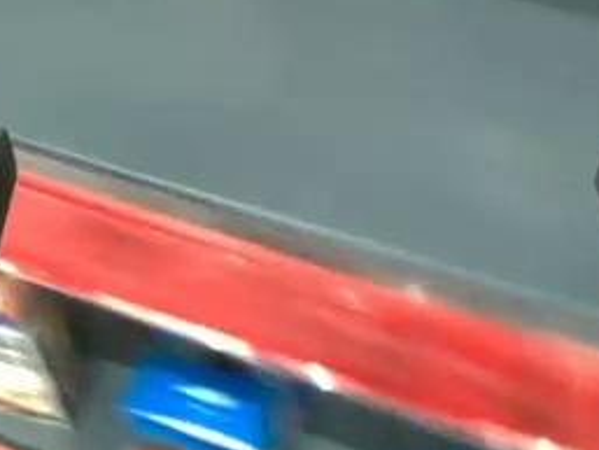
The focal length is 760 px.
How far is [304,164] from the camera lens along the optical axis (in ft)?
0.915

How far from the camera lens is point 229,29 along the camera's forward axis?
12.42 inches

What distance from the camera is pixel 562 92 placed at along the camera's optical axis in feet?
1.031

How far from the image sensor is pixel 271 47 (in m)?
0.312

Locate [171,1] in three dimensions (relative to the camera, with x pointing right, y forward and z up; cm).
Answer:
(-5.5, 32.2, 9.6)

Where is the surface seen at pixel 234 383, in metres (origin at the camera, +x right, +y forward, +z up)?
(-0.040, 0.467, -0.095)

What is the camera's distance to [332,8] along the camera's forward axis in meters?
0.329

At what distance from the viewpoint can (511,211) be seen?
0.276 meters

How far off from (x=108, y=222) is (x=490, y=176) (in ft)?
0.460

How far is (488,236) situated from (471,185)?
2.3 centimetres

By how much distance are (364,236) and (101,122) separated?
0.348 feet

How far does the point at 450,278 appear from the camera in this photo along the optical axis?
25.3 centimetres

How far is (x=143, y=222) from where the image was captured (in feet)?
0.879

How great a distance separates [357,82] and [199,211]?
0.290ft

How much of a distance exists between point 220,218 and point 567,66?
0.166 m

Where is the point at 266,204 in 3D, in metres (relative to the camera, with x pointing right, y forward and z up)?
(-0.012, 0.267, 0.007)

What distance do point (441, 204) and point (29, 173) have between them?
149 mm

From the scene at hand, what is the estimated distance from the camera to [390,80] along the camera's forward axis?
0.308 m
